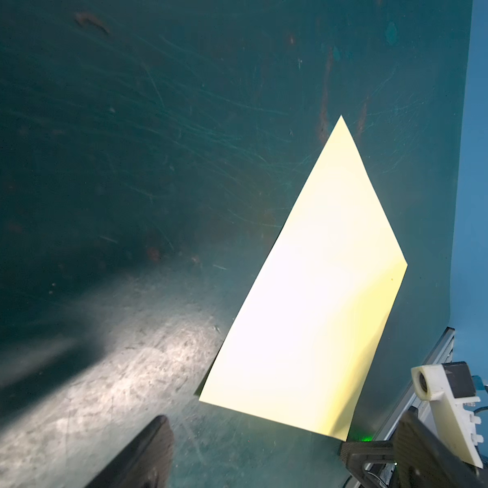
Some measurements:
[request] What's the remaining forward stroke to the paper at (295, 356), in cm?
[reply] 8.3 cm
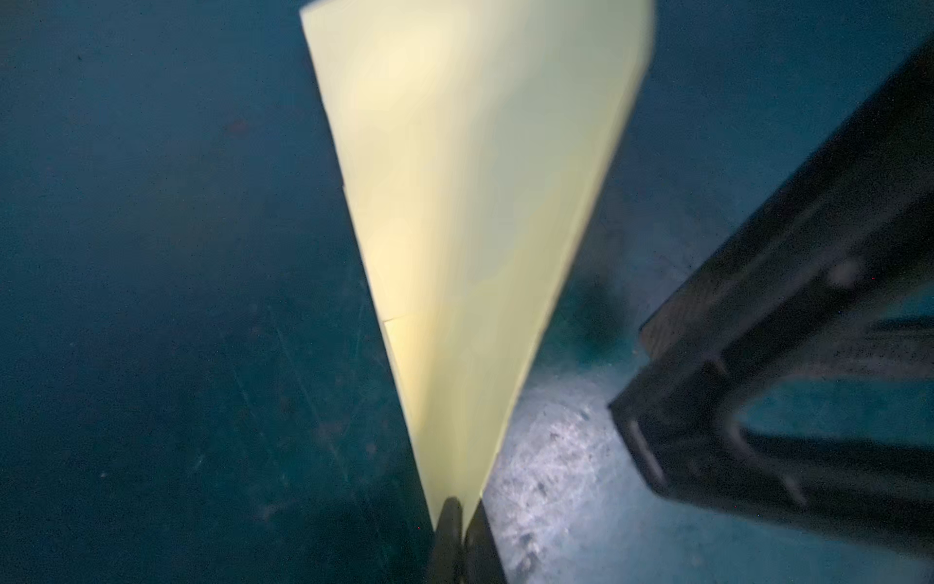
[request] What's the remaining forward stroke to the paper at (478, 98), in cm?
[reply] 8.1 cm
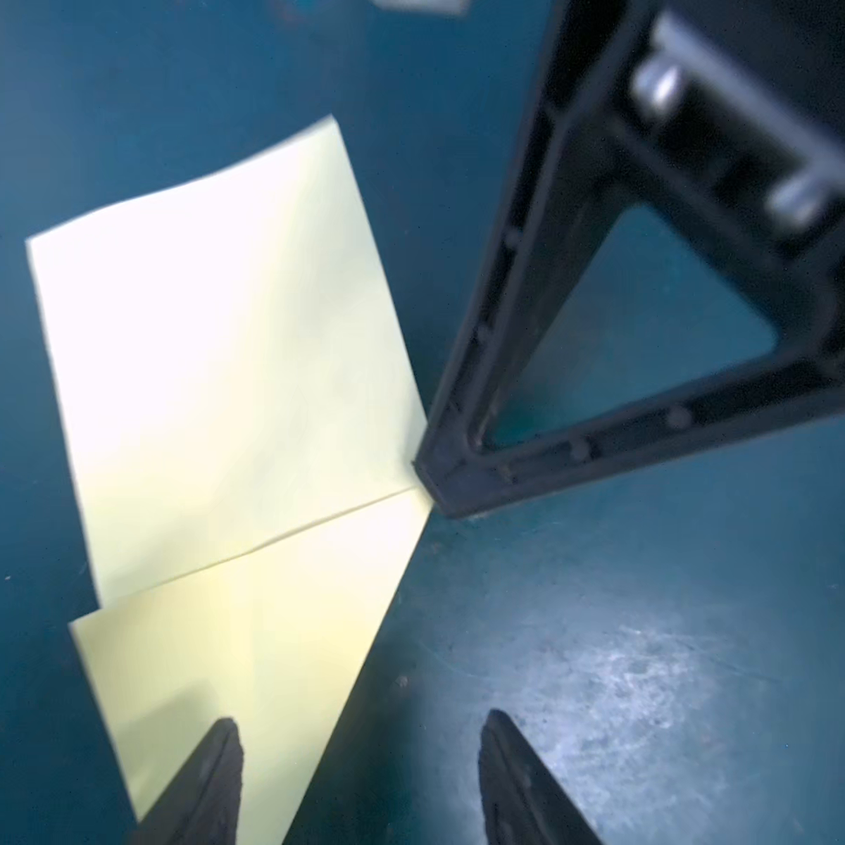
[request] What's the remaining forward stroke to the paper at (241, 406), in cm?
[reply] 7.7 cm
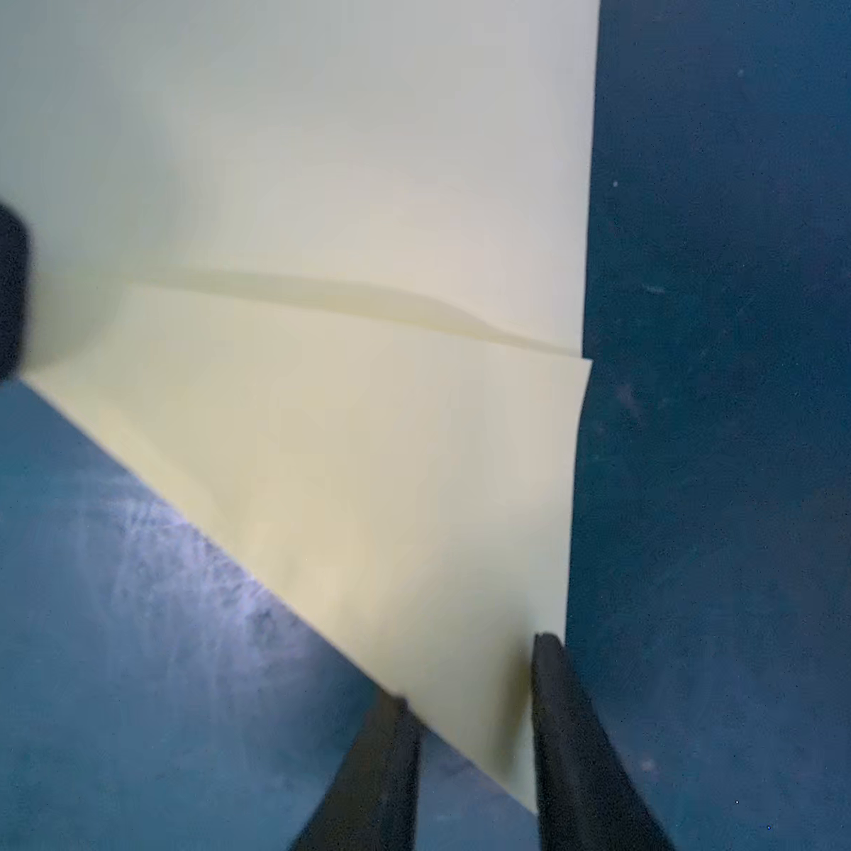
[request] What's the remaining forward stroke to the paper at (293, 184), in cm?
[reply] 3.4 cm
